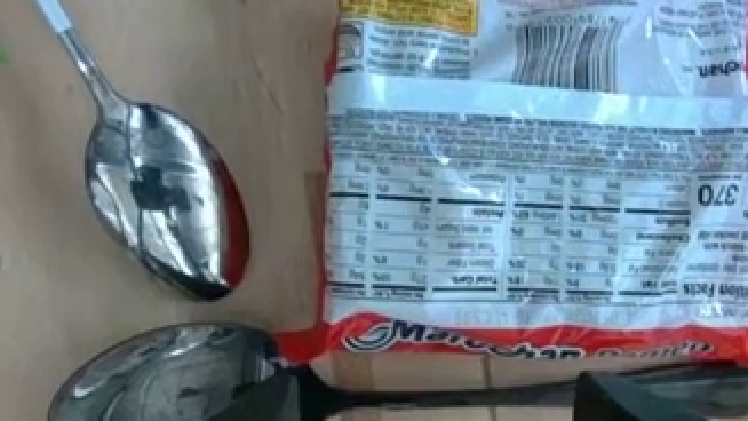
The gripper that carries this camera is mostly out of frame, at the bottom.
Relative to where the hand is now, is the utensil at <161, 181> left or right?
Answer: Should be left.
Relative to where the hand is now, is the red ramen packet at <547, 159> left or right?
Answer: Should be right.
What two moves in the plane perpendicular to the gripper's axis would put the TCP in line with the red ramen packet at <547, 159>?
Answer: Move the gripper 3.1 cm to the right and 2.0 cm up.
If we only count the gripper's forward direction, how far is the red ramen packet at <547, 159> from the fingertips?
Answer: That'd be 9.4 cm.
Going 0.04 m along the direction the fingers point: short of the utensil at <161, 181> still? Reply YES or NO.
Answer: YES.
